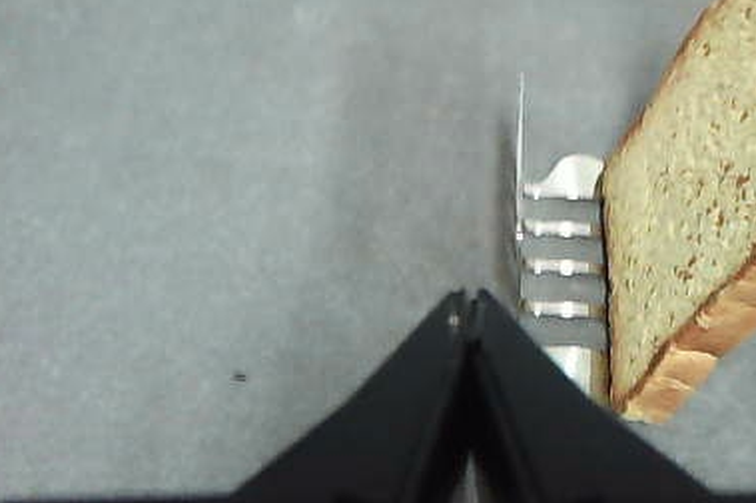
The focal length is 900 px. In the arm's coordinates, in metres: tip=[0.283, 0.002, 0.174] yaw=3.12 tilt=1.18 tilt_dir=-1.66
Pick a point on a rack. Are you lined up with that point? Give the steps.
Rack: at (555, 256)
Going straight down, the gripper lands: below the image
Offset right in the image ≈ 0.057 m
Offset up in the image ≈ 0.142 m
Image right, in the arm's axes = (cos(yaw), sin(yaw)) = (cos(3.12), sin(3.12)) = (-1.000, 0.022)
Image up, in the arm's axes = (-sin(yaw), cos(yaw)) = (-0.022, -1.000)
Move = offset right × image right + offset up × image up = 0.057 × (-1.000, 0.022) + 0.142 × (-0.022, -1.000) = (-0.060, -0.141) m
New position = tip + move = (0.283, 0.002) + (-0.060, -0.141) = (0.223, -0.139) m
Distance to move = √((-0.060)² + (-0.141)²) = 0.153 m
Lined up (within 0.02 m)? 0.153 ≥ 0.02, so no
